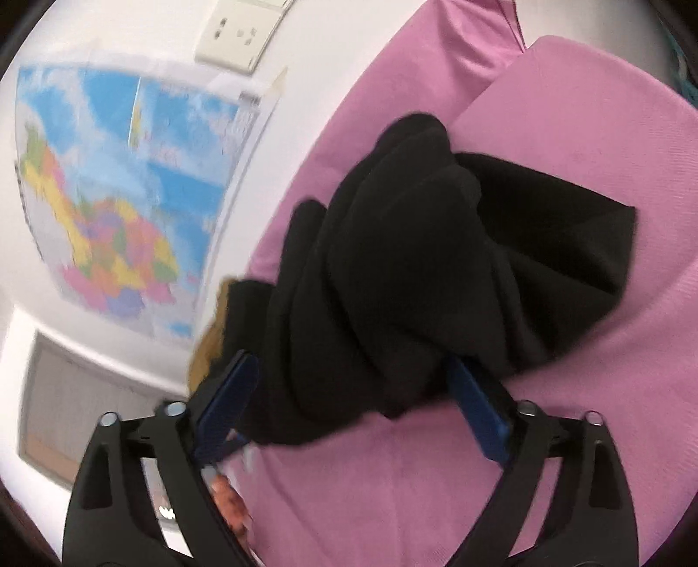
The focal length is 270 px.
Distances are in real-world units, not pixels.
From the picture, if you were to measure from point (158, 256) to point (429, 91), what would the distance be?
569mm

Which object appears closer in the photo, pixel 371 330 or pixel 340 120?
pixel 371 330

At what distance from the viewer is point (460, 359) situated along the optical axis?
100 millimetres

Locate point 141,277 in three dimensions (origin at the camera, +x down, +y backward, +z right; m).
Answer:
(-0.027, -0.518, -0.504)

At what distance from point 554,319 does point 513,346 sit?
0.021 meters

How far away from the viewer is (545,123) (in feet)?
0.342

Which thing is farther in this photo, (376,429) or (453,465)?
(376,429)

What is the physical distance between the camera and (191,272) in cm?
52.3

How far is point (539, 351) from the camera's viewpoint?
0.293ft

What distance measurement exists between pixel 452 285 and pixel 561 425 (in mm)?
67

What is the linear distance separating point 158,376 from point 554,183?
172.8 cm

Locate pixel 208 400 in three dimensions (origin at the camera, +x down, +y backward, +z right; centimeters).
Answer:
(3.7, -7.5, -4.6)

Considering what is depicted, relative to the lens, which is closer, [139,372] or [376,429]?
[376,429]

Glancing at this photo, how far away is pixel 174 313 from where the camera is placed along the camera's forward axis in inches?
25.74

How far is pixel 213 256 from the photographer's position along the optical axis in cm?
49.5

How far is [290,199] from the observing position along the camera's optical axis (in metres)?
0.384

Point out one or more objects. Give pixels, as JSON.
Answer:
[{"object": "map", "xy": [117, 196]}]

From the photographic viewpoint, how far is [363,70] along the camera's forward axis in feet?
0.764
